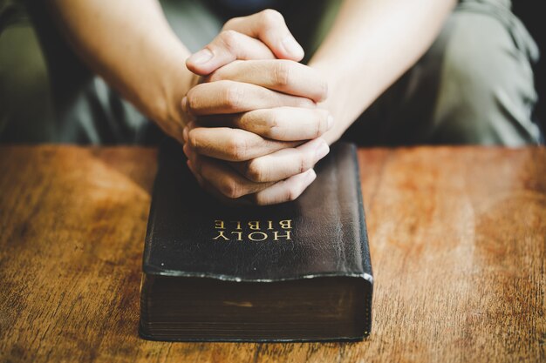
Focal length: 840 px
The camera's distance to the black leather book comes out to 52.9 centimetres.
